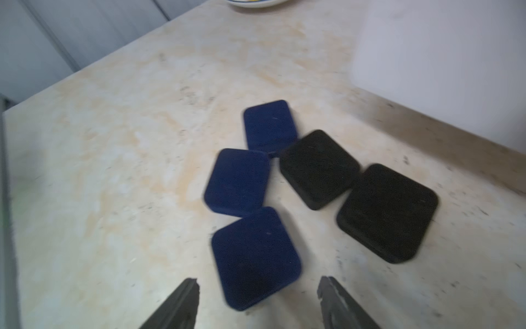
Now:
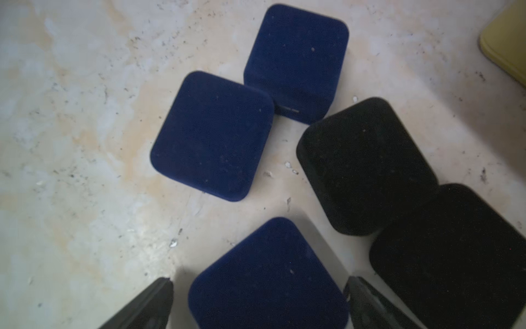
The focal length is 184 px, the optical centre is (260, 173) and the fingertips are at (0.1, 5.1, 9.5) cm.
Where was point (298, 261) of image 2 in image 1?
[273, 228]
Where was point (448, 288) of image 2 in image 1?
[377, 220]
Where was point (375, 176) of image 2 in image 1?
[322, 168]
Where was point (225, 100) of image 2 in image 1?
[241, 160]
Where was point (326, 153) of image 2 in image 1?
[292, 163]
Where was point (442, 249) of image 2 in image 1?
[370, 200]
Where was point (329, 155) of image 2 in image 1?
[294, 163]
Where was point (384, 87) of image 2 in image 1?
[328, 124]
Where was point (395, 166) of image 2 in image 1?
[332, 161]
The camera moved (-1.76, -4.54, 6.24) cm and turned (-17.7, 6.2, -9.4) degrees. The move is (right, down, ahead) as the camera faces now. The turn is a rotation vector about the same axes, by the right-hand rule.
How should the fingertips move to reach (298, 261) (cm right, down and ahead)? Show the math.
In image 1: (273, 228)
Lens distortion: small
With the camera's turn undone = (273, 228) rotated by (17.7, -6.2, 9.4) degrees = (249, 170)
Parallax in y = 170 - 261 = -91 px
Pixels from centre = 170 - 173 = -3 px
Depth = (focal length * move down - pixels from centre * move ahead) / parallax = (184 * (-4.54) - (-3) * 6.24) / (-91) = (-835.36 - (-18.72)) / (-91) = -816.64 / (-91) = 9.0 cm
Right of the camera ~ 1.9 cm
Down from the camera ~ 4.0 cm
Offset = (right, down, depth) - fingertips = (1.9, 4.0, 9.0) - (0.1, 5.1, 9.5) = (1.8, -1.1, -0.5) cm
Between the fingers? maybe
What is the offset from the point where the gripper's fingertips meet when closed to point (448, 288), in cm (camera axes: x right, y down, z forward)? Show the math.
In image 1: (377, 220)
Lens distortion: small
With the camera's turn undone = (377, 220) rotated by (17.7, -6.2, 9.4) degrees = (343, 176)
Parallax in y = 176 - 288 = -112 px
Pixels from centre = 176 - 173 = 3 px
Depth = (focal length * move down - pixels from centre * move ahead) / parallax = (184 * (-4.54) - 3 * 6.24) / (-112) = (-835.36 - 18.72) / (-112) = -854.08 / (-112) = 7.6 cm
Right of the camera ~ 7.8 cm
Down from the camera ~ 4.4 cm
Offset = (right, down, depth) - fingertips = (7.8, 4.4, 7.6) - (0.1, 5.1, 9.5) = (7.7, -0.7, -1.9) cm
Between the fingers? no
